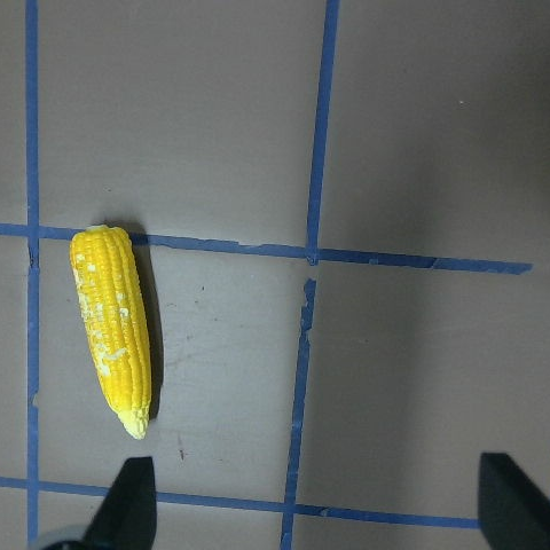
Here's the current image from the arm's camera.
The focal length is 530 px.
Q: What's the straight-line gap from fingertip to the corn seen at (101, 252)?
A) 85 centimeters
B) 29 centimeters
C) 50 centimeters
A: B)
